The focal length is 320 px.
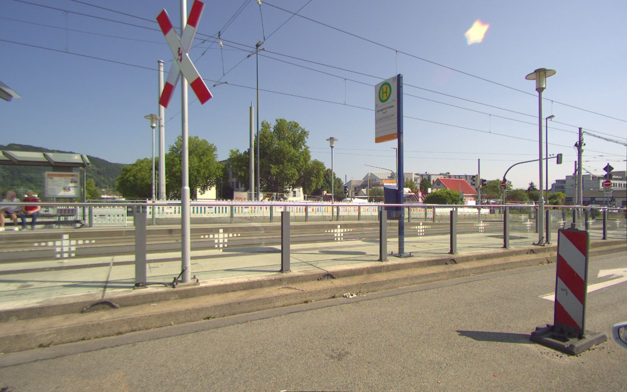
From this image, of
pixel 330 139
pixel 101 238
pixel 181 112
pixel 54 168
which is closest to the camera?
pixel 181 112

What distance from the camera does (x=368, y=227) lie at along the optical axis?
14.3 metres

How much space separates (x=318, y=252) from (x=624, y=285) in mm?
5459

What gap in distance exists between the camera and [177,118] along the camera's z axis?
407 cm

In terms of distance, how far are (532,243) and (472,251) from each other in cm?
254

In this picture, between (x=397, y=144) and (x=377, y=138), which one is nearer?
(x=397, y=144)

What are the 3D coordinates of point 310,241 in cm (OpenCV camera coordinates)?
(-14, 109, 845)

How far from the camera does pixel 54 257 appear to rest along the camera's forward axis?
6.69 metres

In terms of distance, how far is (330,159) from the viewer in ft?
59.0

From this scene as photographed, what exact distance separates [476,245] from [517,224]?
6.88 metres

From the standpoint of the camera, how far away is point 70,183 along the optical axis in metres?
12.2

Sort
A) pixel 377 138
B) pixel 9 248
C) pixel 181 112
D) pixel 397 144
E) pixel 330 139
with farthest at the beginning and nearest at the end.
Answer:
pixel 330 139 > pixel 9 248 > pixel 377 138 > pixel 397 144 > pixel 181 112

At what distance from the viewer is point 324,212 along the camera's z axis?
886 inches

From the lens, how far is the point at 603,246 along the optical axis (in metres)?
9.69

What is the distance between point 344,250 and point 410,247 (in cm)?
169

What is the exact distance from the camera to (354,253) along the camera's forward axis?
6.43 metres

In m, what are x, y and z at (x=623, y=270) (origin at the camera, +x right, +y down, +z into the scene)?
(6.61, 1.49, 6.92)

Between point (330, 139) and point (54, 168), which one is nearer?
point (54, 168)

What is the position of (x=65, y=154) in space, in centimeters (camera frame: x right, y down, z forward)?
(-928, -155, 1189)

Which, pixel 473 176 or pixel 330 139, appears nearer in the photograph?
pixel 330 139

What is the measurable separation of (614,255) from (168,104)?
11454mm

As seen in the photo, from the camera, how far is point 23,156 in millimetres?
11285

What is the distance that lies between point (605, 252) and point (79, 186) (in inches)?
693
